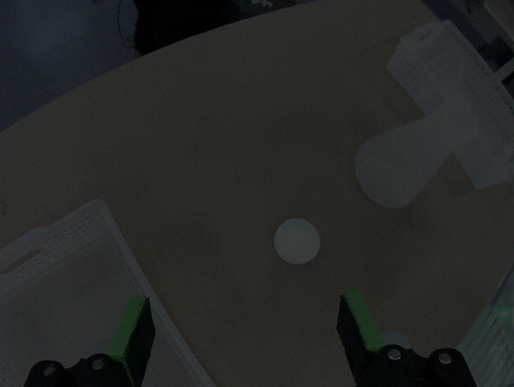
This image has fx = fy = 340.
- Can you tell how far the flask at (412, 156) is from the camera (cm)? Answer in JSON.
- {"estimate_cm": 36}
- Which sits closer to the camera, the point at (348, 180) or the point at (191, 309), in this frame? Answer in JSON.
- {"estimate": "point at (191, 309)"}
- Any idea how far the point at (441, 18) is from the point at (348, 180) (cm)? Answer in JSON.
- {"estimate_cm": 269}
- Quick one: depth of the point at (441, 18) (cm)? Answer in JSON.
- {"estimate_cm": 222}
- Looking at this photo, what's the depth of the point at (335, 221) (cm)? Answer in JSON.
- {"estimate_cm": 41}
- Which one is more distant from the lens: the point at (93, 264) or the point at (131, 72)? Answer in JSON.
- {"estimate": "point at (131, 72)"}
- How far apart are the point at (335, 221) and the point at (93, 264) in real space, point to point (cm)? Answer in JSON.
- {"estimate_cm": 29}
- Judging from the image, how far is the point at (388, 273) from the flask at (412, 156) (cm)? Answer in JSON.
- {"estimate_cm": 15}
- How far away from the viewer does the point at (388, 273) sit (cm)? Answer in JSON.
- {"estimate_cm": 40}
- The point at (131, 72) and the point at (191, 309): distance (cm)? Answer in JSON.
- {"estimate_cm": 31}
